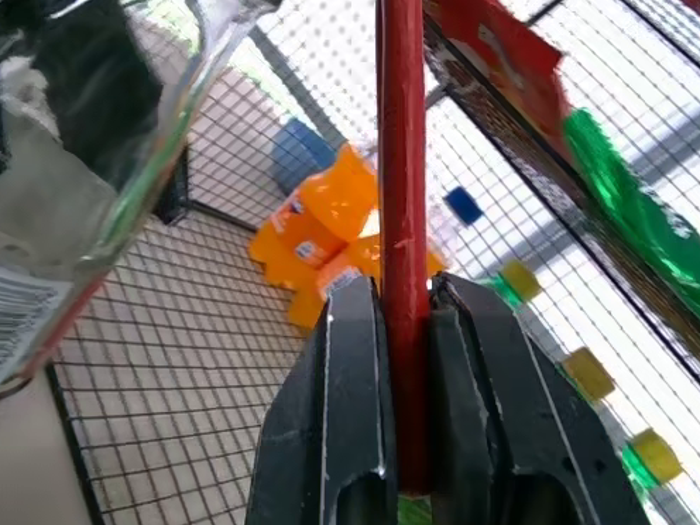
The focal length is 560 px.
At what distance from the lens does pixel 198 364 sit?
28.3 cm

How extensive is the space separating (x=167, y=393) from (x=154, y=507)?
54 millimetres

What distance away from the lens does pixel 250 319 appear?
0.36 meters

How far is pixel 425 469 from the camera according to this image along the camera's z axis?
0.244 ft

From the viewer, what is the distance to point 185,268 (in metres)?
0.33

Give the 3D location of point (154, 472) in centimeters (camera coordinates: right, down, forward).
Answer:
(-7.7, 8.3, 22.1)

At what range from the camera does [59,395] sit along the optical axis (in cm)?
20.8

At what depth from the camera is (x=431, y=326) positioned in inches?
3.07

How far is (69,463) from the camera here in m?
0.20

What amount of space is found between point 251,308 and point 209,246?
0.169ft

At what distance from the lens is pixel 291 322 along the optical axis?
0.40 m

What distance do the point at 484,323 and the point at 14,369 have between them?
10.8cm

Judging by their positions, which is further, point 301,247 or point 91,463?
point 301,247

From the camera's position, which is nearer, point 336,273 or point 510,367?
point 510,367

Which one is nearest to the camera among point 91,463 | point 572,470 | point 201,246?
point 572,470

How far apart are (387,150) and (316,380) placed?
0.04 metres

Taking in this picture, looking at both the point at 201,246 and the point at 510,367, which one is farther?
the point at 201,246

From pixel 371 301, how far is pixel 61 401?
17.3 centimetres

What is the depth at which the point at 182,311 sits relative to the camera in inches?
11.93

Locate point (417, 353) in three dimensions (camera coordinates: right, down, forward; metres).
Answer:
(0.009, 0.012, 0.077)

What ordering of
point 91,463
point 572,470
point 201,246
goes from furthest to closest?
point 201,246, point 91,463, point 572,470

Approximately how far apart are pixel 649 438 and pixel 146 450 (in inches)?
11.52

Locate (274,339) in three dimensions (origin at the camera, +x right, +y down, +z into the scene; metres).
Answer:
(-0.050, 0.050, 0.368)
